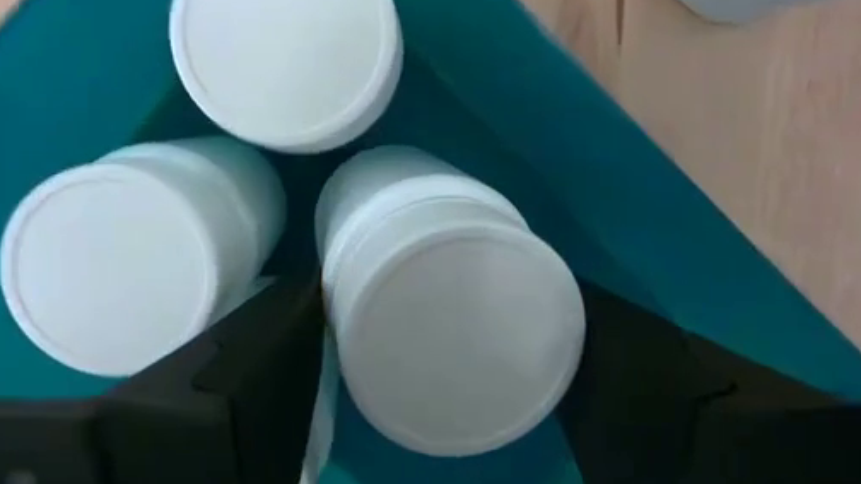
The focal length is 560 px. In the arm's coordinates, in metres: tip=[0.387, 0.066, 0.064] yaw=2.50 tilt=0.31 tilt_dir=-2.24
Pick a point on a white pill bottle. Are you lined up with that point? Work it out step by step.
White pill bottle: at (451, 315)
Spot straight below the gripper: (430, 284)
Gap right in the picture ≈ 0.000 m
Gap up in the picture ≈ 0.002 m
Picture right, in the arm's axes = (cos(yaw), sin(yaw)) = (cos(2.50), sin(2.50)) = (-0.801, 0.598)
Picture up, in the arm's axes = (-sin(yaw), cos(yaw)) = (-0.598, -0.801)
Move = gap right · picture right + gap up · picture up = 0.000 · (-0.801, 0.598) + 0.002 · (-0.598, -0.801) = (-0.001, -0.002) m
New position = tip + move = (0.387, 0.066) + (-0.001, -0.002) = (0.386, 0.064) m
Distance to move = √((-0.001)² + (-0.002)²) = 0.002 m
Lined up (within 0.02 m)? 0.002 < 0.02, so yes
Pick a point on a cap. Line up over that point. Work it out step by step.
Cap: at (339, 324)
Spot straight below the gripper: (430, 284)
Gap right in the picture ≈ -0.016 m
Gap up in the picture ≈ 0.001 m
Picture right, in the arm's axes = (cos(yaw), sin(yaw)) = (cos(2.50), sin(2.50)) = (-0.801, 0.598)
Picture up, in the arm's axes = (-sin(yaw), cos(yaw)) = (-0.598, -0.801)
Move = gap right · picture right + gap up · picture up = -0.016 · (-0.801, 0.598) + 0.001 · (-0.598, -0.801) = (0.012, -0.010) m
New position = tip + move = (0.387, 0.066) + (0.012, -0.010) = (0.399, 0.056) m
Distance to move = √(0.012² + (-0.010)²) = 0.016 m
Lined up before moving (within 0.02 m)? 0.016 < 0.02, so yes
